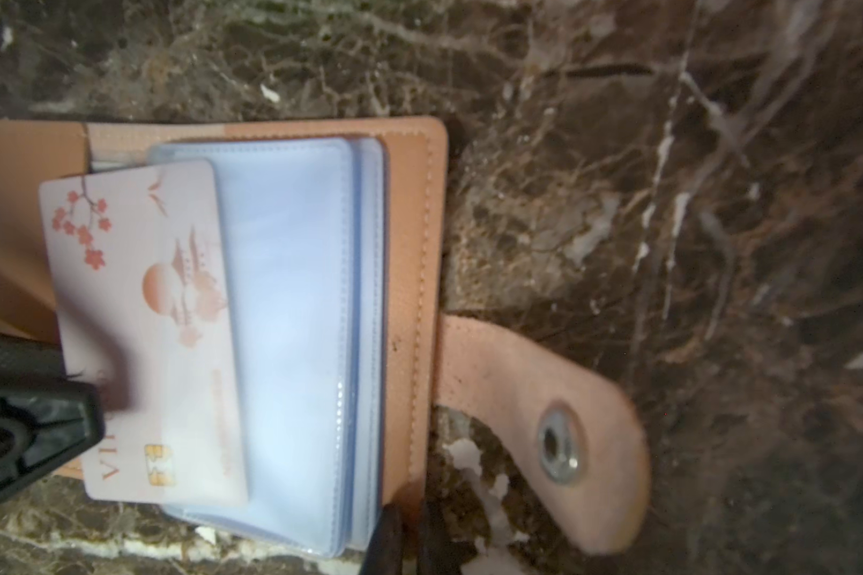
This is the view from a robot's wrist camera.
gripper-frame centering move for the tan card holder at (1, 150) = Left 12.2 centimeters, then up 8.1 centimeters.
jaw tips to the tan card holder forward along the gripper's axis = 5.9 centimeters.
